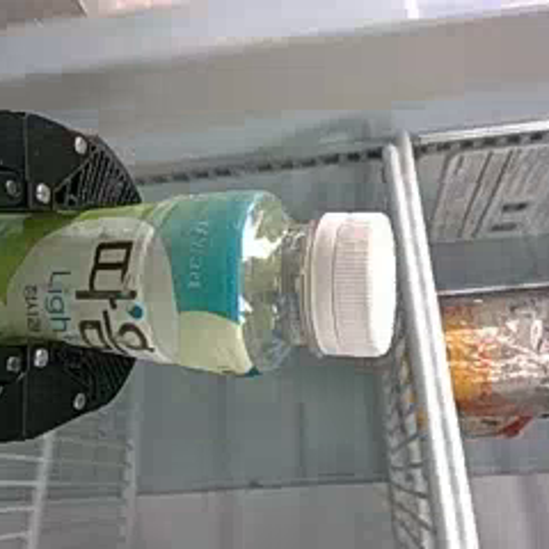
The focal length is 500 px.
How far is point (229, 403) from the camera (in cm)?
57.2
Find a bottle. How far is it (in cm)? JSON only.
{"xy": [188, 280], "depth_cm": 12.5}
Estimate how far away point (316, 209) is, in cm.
37.3
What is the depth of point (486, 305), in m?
0.285
